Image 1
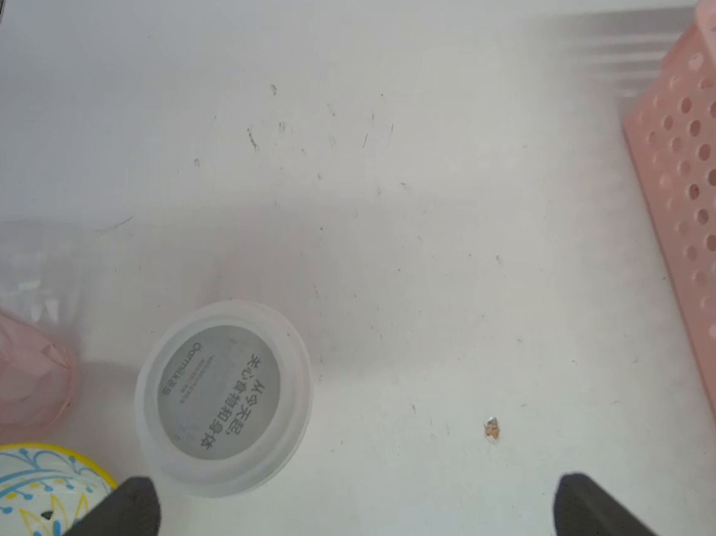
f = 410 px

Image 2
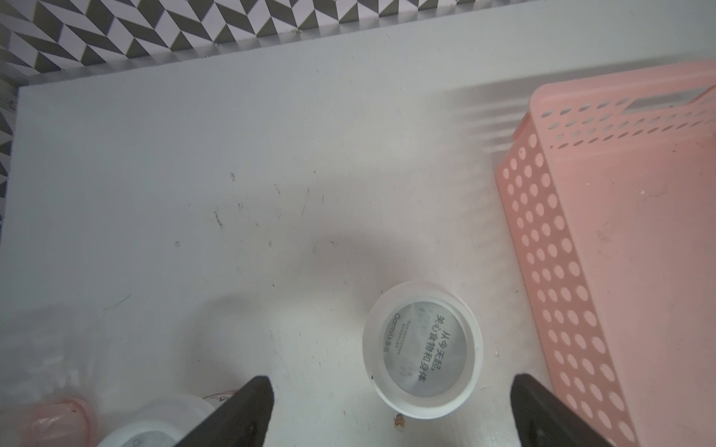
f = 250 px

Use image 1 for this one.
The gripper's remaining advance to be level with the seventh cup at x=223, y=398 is 6.5 centimeters.
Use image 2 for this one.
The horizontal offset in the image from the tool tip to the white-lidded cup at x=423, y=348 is 2.7 centimeters to the right.
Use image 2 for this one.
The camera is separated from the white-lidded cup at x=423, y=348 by 15.1 centimeters.
